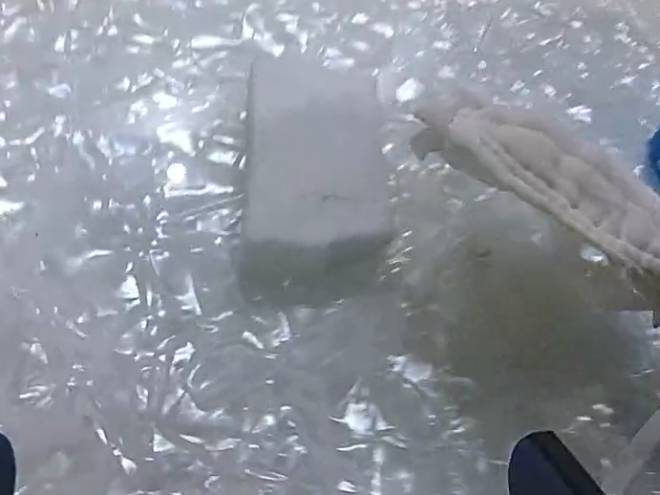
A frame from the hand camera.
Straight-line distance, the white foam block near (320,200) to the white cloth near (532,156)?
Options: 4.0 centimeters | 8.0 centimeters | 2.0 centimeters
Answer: 8.0 centimeters
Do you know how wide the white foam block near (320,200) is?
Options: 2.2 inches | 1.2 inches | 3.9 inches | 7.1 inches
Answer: 2.2 inches
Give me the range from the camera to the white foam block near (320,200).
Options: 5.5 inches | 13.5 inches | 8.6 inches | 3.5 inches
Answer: 8.6 inches
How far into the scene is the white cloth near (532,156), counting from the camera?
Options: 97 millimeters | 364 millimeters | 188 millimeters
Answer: 188 millimeters
